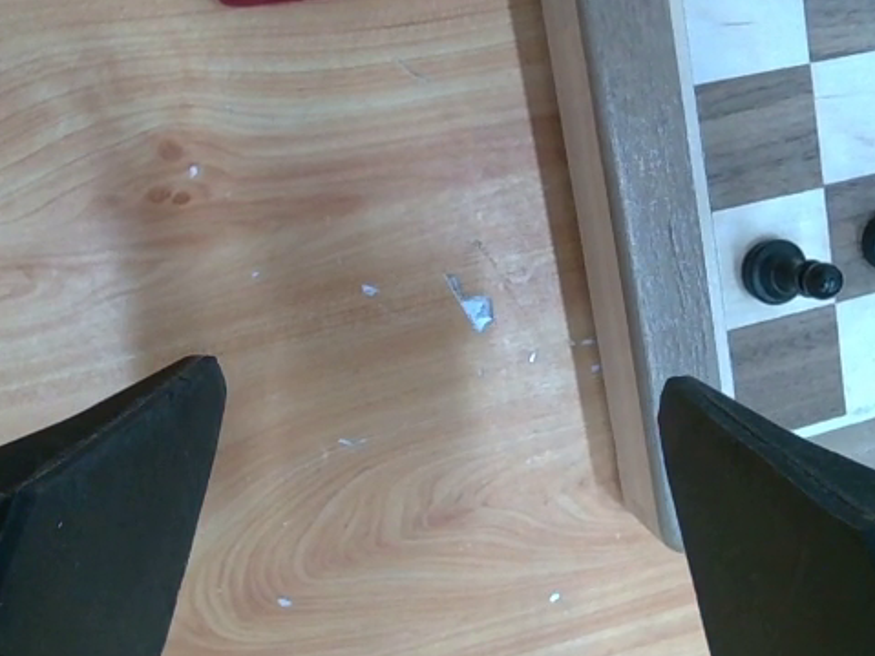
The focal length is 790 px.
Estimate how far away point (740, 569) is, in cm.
10.7
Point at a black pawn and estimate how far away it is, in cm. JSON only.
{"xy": [779, 276], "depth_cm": 18.3}
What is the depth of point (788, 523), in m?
0.093
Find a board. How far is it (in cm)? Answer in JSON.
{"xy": [811, 77], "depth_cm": 18.7}
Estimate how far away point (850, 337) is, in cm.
19.9
